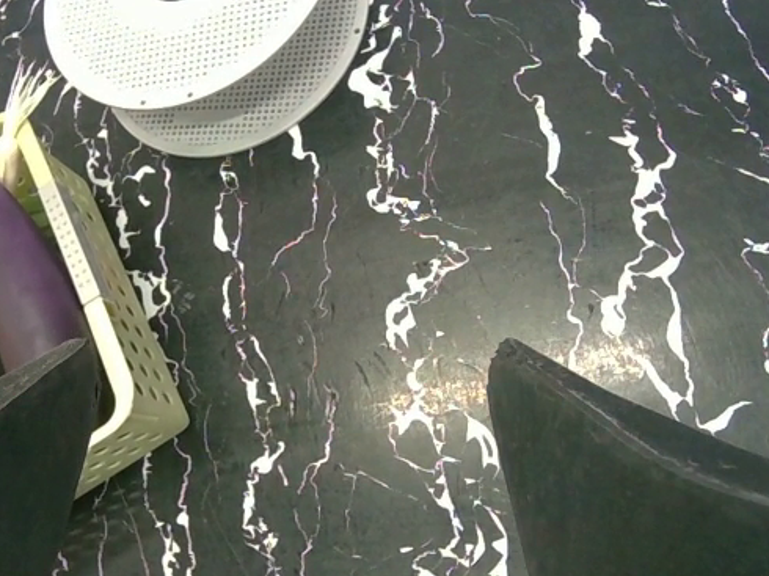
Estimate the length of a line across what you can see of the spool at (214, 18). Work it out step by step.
Actual span ≈ 20.5 cm
Opposite edges: (44, 18), (366, 18)
Span in the image = 366 − 44 = 322 px
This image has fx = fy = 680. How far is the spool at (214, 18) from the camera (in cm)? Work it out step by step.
Distance = focal length × actual span ÷ span in the image = 680 × 20.5 ÷ 322 = 43.3 cm
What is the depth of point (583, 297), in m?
0.341
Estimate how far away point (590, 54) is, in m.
0.376
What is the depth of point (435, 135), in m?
0.394
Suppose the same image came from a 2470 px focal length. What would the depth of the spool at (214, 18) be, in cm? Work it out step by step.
Distance = focal length × actual span ÷ span in the image = 2470 × 20.5 ÷ 322 = 157.3 cm
